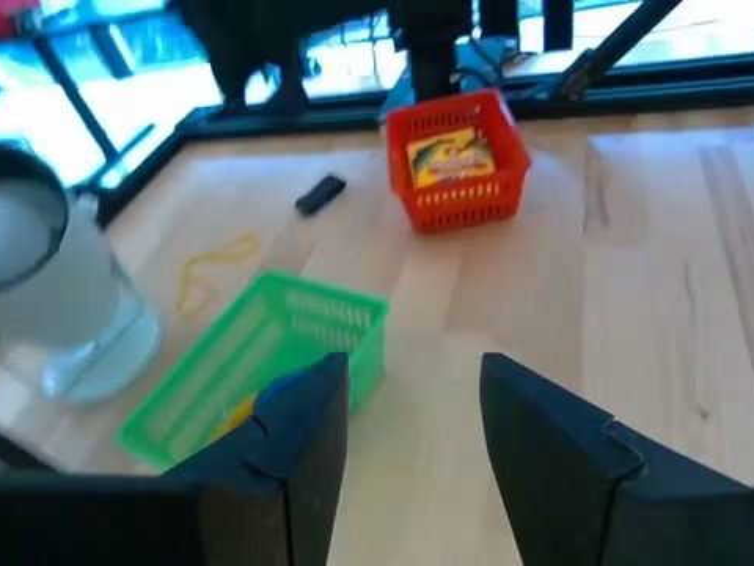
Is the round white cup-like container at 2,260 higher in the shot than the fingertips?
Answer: yes
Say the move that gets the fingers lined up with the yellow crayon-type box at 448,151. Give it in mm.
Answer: 69 millimetres to the right and 11 millimetres up
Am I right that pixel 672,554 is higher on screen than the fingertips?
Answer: no
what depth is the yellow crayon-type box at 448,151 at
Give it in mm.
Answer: 499 millimetres
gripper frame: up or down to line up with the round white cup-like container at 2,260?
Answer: down
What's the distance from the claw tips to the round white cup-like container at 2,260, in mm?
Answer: 318 millimetres
